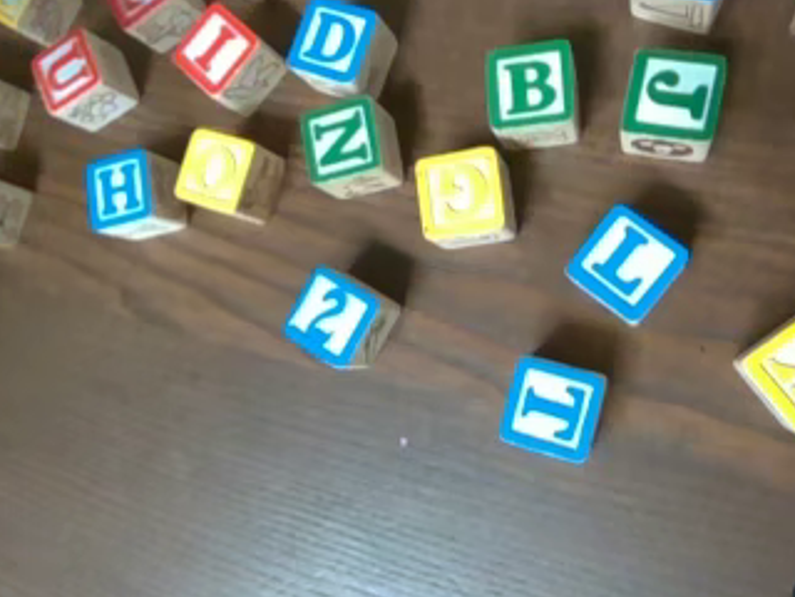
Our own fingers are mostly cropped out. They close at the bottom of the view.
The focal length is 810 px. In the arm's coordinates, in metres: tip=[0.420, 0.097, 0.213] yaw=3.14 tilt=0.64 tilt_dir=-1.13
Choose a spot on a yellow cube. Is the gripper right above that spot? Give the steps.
Yellow cube: pixel (465, 192)
Going straight down, the gripper lands at: (549, 465)
Gap right in the picture ≈ -0.024 m
Gap up in the picture ≈ 0.098 m
Picture right, in the arm's axes = (cos(yaw), sin(yaw)) = (cos(3.14), sin(3.14)) = (-1.000, 0.002)
Picture up, in the arm's axes = (-sin(yaw), cos(yaw)) = (-0.002, -1.000)
Move = gap right × picture right + gap up × picture up = -0.024 × (-1.000, 0.002) + 0.098 × (-0.002, -1.000) = (0.024, -0.098) m
Target = tip + move = (0.420, 0.097) + (0.024, -0.098) = (0.444, -0.001) m
Length of the move = √(0.024² + (-0.098)²) = 0.101 m
Lined up (within 0.02 m)? 0.101 ≥ 0.02, so no
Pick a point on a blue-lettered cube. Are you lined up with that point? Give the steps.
Blue-lettered cube: pixel (627, 267)
Going straight down, the gripper lands at: (549, 465)
Gap right in the picture ≈ 0.031 m
Gap up in the picture ≈ 0.068 m
Picture right, in the arm's axes = (cos(yaw), sin(yaw)) = (cos(3.14), sin(3.14)) = (-1.000, 0.002)
Picture up, in the arm's axes = (-sin(yaw), cos(yaw)) = (-0.002, -1.000)
Move = gap right × picture right + gap up × picture up = 0.031 × (-1.000, 0.002) + 0.068 × (-0.002, -1.000) = (-0.031, -0.068) m
Target = tip + move = (0.420, 0.097) + (-0.031, -0.068) = (0.389, 0.029) m
Length of the move = √((-0.031)² + (-0.068)²) = 0.075 m
Lined up (within 0.02 m)? 0.075 ≥ 0.02, so no
